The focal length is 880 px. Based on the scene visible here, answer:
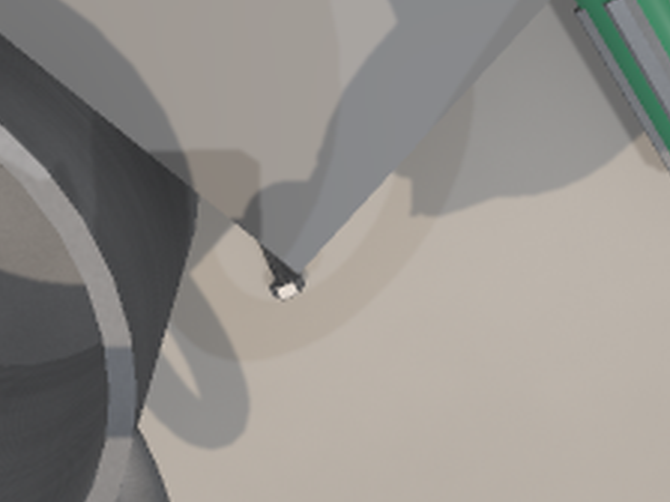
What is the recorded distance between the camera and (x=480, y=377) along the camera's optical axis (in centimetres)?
19.3

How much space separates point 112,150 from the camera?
0.372 ft

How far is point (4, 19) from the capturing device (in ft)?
0.357

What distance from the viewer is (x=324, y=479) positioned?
199 millimetres

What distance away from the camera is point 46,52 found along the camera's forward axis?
0.111 metres

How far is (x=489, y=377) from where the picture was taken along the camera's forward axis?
0.635 feet

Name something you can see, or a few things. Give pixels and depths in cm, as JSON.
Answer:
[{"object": "bolt", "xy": [282, 276], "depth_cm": 17.8}, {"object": "screwdriver", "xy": [656, 22], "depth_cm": 15.2}]

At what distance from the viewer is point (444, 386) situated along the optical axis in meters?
0.193

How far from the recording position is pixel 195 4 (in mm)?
110

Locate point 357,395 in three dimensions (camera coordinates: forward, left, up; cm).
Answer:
(19.3, -0.5, -3.2)
